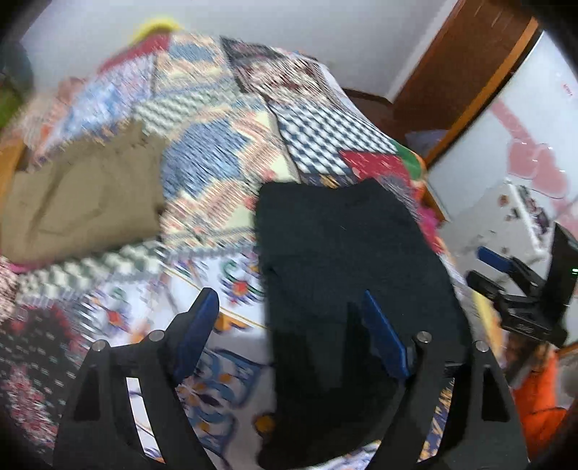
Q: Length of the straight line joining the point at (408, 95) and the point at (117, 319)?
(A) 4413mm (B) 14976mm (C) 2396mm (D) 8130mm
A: C
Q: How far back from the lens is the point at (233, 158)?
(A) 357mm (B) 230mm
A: B
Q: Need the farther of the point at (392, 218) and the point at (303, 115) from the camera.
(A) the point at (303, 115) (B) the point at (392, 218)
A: A
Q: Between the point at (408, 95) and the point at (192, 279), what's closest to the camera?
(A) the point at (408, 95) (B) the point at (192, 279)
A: B
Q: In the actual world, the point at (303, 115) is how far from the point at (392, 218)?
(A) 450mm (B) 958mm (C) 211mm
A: C
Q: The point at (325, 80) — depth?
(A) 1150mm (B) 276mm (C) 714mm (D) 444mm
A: D
